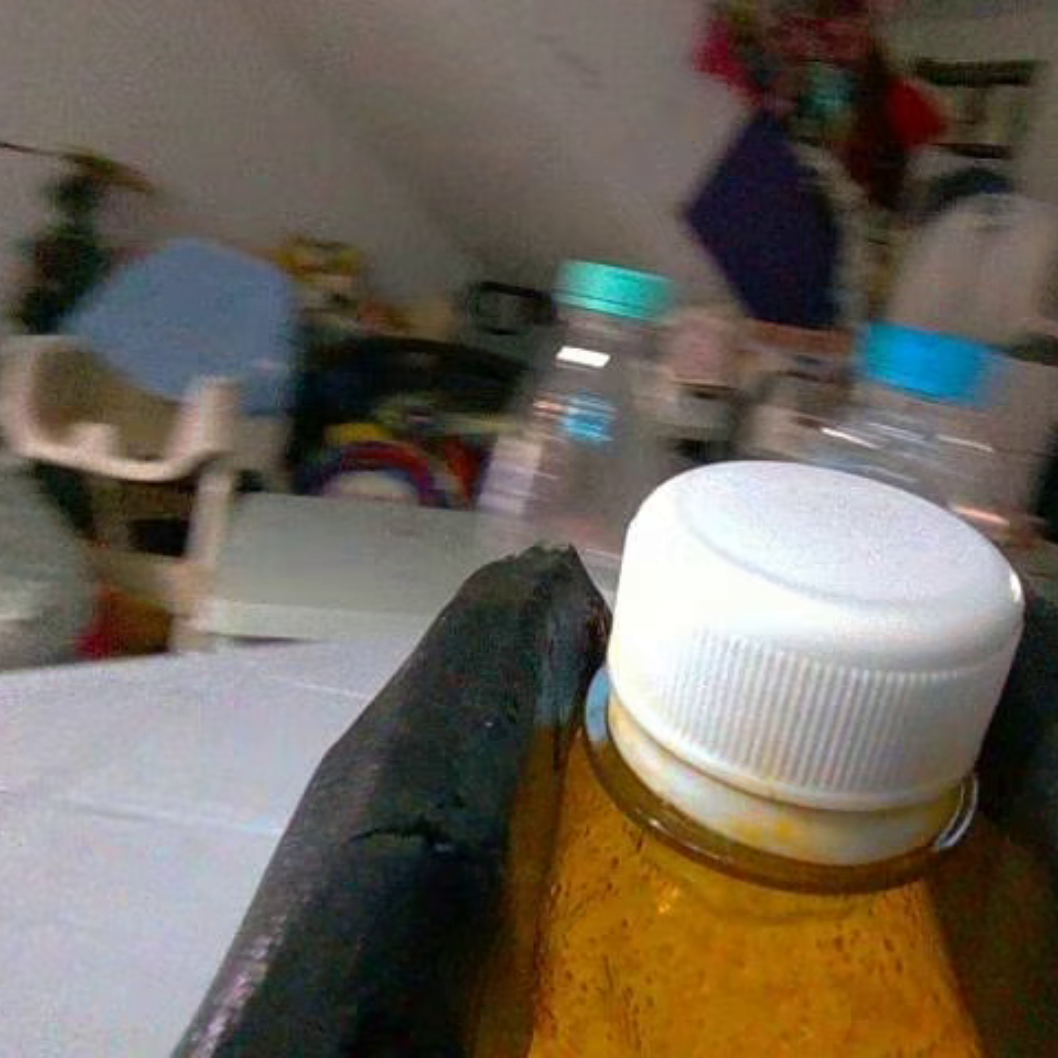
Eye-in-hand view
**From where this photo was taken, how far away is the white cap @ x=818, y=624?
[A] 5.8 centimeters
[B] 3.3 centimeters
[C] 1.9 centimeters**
A

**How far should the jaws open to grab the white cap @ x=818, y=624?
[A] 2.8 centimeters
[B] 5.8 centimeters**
A

